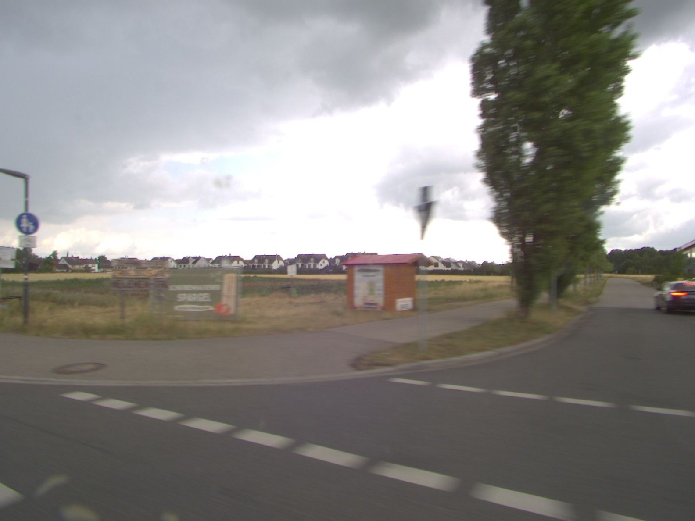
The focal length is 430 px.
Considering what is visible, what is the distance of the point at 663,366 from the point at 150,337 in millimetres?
10638

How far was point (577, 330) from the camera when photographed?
1349 centimetres

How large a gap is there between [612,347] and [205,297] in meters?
12.0

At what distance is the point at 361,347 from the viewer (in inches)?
361

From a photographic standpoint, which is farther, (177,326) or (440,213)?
(177,326)

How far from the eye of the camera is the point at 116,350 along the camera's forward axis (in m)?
8.30

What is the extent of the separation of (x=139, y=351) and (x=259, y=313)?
37.0 ft

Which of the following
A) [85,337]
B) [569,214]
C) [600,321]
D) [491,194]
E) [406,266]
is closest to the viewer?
[85,337]

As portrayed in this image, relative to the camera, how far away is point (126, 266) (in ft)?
35.6

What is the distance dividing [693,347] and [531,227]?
4428mm

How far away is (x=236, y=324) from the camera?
45.6 ft

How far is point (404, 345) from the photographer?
9.13 metres

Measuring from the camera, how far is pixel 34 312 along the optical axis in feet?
46.1

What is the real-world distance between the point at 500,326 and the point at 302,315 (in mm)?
8177

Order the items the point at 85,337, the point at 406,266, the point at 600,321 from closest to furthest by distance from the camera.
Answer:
1. the point at 85,337
2. the point at 600,321
3. the point at 406,266

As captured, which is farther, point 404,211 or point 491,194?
point 491,194

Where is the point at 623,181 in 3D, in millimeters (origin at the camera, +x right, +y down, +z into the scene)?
(11468, -3162, 18613)

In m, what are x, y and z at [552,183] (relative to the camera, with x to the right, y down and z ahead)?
(5.96, -2.14, 12.94)

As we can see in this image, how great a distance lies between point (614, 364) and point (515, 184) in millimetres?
5816

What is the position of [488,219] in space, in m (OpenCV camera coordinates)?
(4.22, -1.18, 13.23)

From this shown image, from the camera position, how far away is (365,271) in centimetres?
1841

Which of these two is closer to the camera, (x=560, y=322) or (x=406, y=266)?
(x=560, y=322)

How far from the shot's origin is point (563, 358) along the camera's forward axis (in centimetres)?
881
